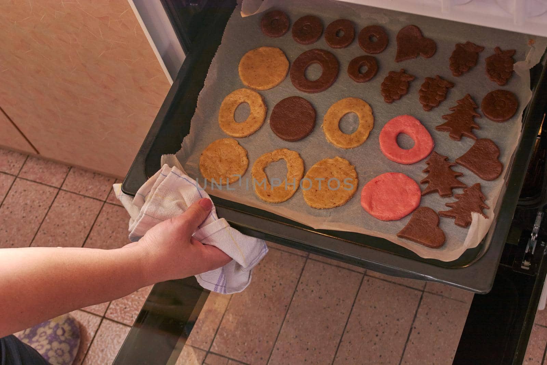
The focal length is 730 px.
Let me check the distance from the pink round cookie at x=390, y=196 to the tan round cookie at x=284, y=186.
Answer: 12.2cm
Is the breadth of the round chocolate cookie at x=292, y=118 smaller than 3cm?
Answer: Nope
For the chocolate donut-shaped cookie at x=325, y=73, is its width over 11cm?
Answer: Nope
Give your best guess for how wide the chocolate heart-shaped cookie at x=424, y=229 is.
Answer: 4.4cm
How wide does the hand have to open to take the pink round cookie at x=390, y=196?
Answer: 6.8cm
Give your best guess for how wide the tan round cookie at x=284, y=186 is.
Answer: 5.8cm
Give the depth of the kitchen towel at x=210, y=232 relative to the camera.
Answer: 77.2cm
